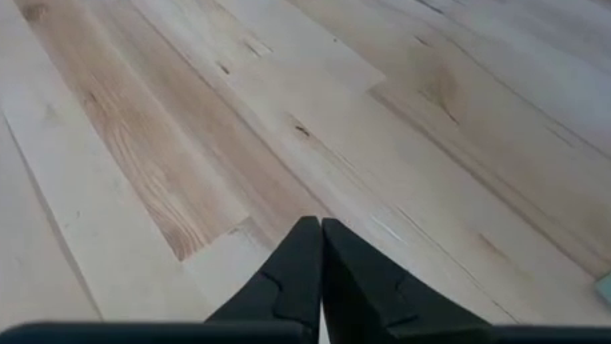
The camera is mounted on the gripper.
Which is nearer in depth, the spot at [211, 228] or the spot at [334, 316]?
spot at [334, 316]
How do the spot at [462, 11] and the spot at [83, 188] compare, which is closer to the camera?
spot at [83, 188]
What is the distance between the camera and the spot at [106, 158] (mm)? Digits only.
255
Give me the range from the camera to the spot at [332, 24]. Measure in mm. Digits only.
325
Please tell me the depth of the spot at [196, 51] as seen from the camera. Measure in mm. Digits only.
308
